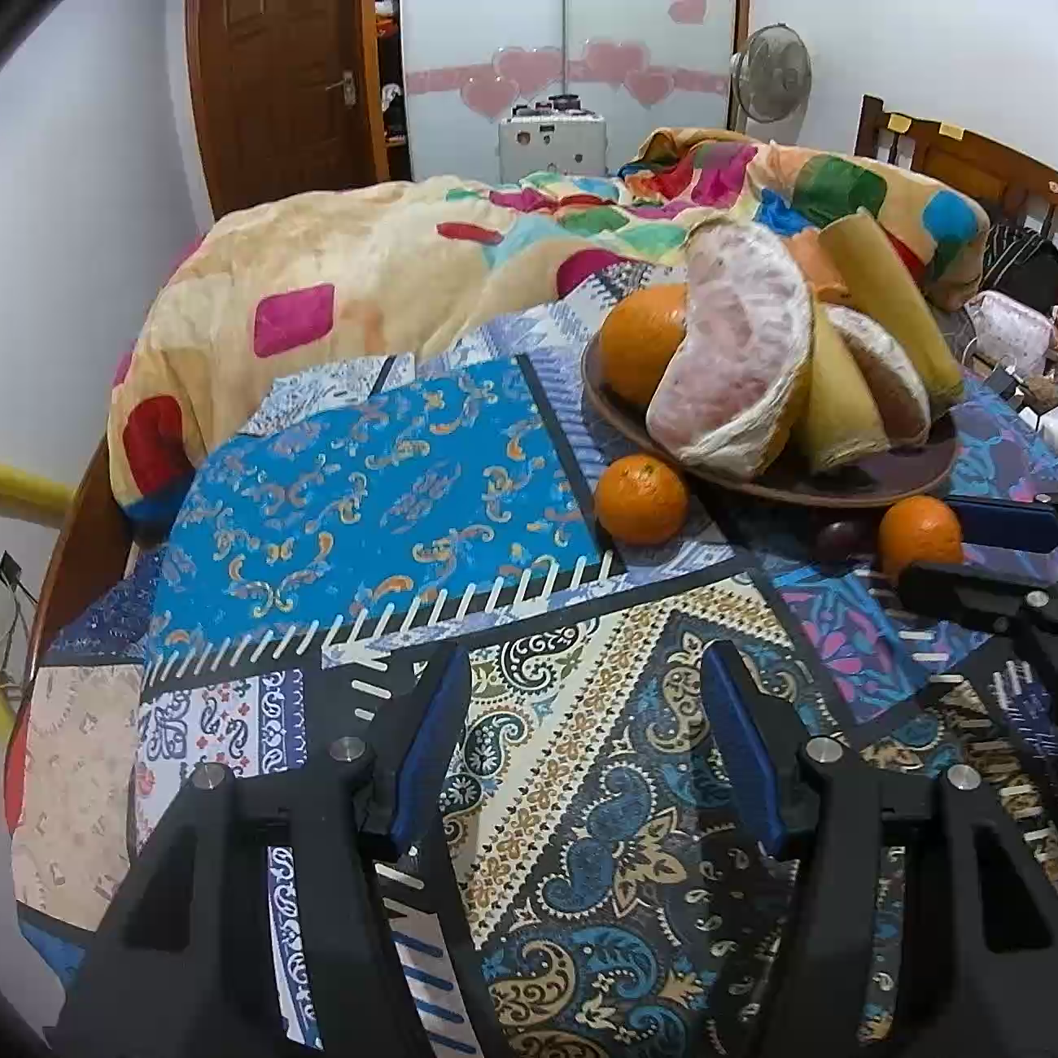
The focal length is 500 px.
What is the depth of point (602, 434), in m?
0.23
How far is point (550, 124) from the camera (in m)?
1.24
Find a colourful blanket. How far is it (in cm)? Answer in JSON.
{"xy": [321, 277], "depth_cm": 43.1}
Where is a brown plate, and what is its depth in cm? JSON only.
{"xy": [886, 479], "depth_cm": 18.5}
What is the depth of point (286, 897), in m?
0.09
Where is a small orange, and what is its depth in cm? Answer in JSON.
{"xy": [642, 497], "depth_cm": 16.7}
